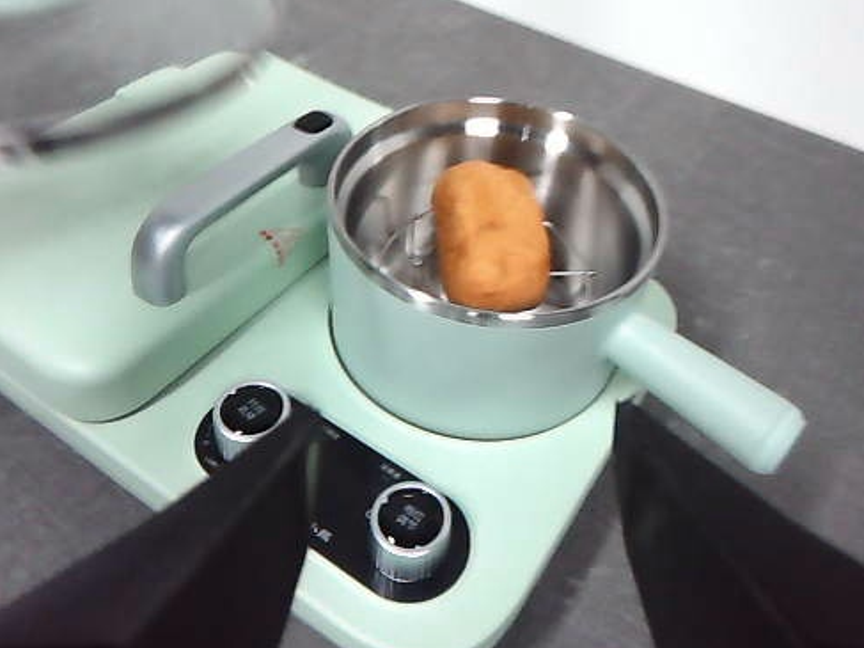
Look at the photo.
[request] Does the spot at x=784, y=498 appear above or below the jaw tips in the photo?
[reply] Below.
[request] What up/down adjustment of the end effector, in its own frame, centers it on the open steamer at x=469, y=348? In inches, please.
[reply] 3.6 inches down.
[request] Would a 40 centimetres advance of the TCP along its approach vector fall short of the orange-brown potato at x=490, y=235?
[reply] No.
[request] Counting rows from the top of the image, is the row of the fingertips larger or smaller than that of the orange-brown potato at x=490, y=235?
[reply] Larger.
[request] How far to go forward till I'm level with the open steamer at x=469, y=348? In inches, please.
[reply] 7.5 inches.
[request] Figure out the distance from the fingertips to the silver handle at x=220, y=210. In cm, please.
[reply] 27.2 centimetres.
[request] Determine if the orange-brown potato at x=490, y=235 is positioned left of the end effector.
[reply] No.
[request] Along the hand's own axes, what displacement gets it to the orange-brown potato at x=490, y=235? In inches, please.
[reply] 0.4 inches to the right, 2.2 inches down and 9.0 inches forward.
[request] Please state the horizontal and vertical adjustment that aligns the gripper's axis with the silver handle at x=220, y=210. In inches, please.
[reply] 4.4 inches to the left and 1.9 inches down.
